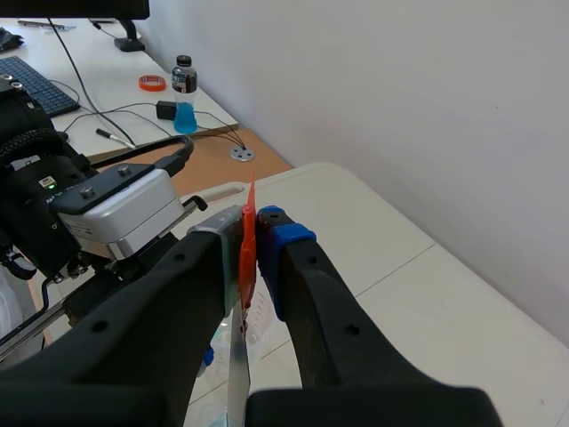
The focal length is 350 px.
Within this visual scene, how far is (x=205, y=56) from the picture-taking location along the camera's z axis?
48.35 inches

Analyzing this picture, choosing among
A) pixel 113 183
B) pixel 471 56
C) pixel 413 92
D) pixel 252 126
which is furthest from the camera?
pixel 252 126

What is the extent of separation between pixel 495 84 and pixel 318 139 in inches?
17.71

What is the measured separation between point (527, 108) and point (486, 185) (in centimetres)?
14.5

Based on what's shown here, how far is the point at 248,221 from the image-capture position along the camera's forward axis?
0.383ft

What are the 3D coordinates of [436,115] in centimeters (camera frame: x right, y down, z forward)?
(27.8, -18.2, 65.2)

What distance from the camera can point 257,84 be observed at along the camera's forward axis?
105.1 centimetres

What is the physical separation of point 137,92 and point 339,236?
0.972 metres

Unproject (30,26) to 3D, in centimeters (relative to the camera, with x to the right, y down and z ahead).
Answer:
(-106.8, -76.5, 141.6)

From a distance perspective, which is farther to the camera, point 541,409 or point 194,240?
point 541,409

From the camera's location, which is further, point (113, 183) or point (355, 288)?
point (355, 288)

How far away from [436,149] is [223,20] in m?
0.790

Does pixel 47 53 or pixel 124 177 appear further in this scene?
pixel 47 53

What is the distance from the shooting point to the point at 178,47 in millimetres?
1362

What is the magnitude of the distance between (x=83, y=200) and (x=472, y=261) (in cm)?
71.9

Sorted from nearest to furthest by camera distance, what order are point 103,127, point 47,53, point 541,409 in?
1. point 541,409
2. point 103,127
3. point 47,53

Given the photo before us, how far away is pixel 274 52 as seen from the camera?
94.2 cm

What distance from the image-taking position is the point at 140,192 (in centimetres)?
15.5

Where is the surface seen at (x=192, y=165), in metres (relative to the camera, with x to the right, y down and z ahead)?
(-0.274, -0.131, 0.985)

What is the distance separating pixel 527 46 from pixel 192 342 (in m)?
0.631

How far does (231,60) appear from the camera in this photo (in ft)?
3.650

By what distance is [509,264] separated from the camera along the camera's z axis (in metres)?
0.639

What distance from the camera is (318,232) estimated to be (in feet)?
1.863
